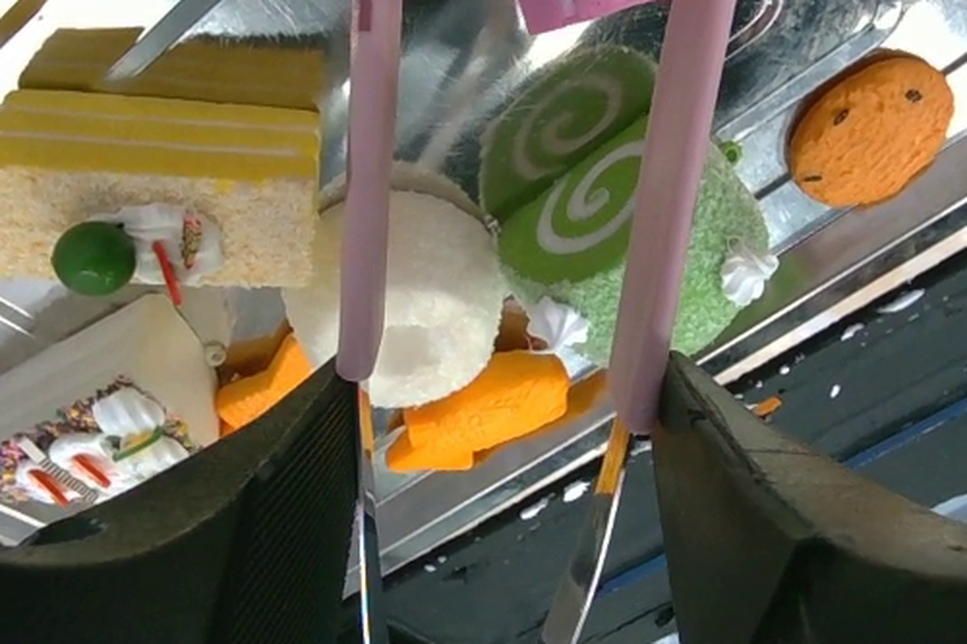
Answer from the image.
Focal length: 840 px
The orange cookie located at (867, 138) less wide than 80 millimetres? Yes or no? yes
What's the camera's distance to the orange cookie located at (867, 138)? 210 millimetres
